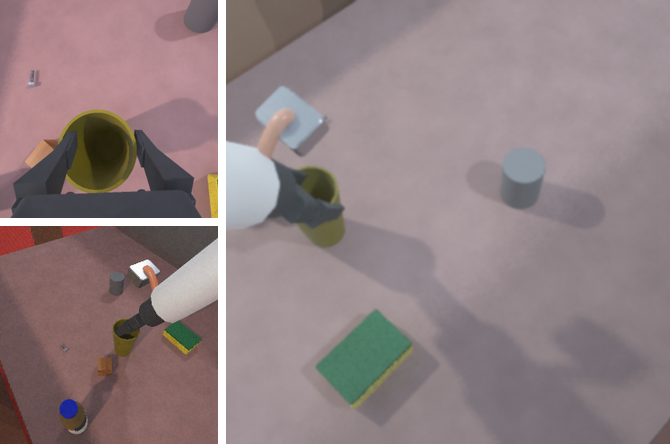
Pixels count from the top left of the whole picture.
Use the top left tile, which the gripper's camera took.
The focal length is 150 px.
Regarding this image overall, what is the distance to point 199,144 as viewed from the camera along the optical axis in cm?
21.6

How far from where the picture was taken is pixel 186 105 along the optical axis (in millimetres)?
229

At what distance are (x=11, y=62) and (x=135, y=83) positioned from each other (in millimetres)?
233

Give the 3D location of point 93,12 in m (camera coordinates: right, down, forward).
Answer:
(-0.030, -0.187, 0.285)

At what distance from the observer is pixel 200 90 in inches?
9.07

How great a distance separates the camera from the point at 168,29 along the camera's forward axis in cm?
25.8

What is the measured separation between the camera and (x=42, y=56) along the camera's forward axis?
0.278m

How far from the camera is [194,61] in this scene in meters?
0.241

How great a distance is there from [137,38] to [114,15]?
6.6 centimetres

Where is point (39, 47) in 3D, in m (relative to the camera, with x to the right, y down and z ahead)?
(-0.130, -0.116, 0.283)

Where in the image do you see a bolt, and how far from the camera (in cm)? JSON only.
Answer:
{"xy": [32, 80], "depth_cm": 26.2}

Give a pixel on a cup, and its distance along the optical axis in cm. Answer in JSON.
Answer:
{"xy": [100, 151], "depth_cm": 22.7}

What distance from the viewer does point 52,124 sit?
0.250 meters

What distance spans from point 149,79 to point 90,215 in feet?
0.719

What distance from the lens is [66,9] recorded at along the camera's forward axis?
0.964 ft
